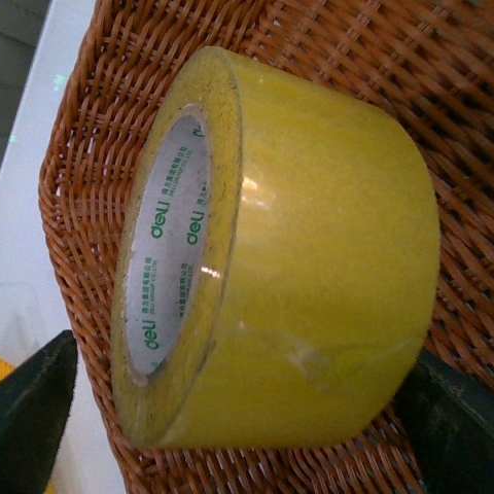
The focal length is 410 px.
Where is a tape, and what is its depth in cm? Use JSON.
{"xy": [301, 257], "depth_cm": 7.0}
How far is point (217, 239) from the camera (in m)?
0.072
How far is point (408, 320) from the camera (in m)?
0.075
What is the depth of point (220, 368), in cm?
7.2
